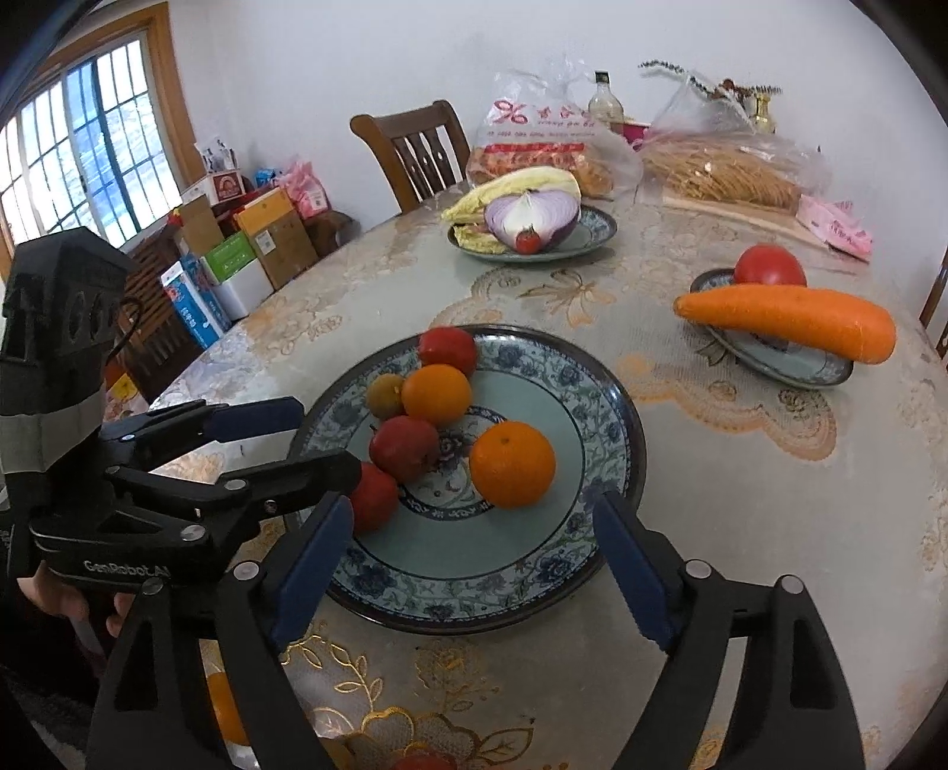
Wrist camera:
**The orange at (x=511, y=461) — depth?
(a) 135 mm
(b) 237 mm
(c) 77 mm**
(a)

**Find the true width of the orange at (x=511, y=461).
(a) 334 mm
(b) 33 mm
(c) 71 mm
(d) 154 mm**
(b)

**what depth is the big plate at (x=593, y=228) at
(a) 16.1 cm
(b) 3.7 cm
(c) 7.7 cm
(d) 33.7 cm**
(d)

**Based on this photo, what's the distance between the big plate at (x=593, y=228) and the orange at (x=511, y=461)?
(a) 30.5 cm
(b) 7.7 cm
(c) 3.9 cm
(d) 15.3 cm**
(a)

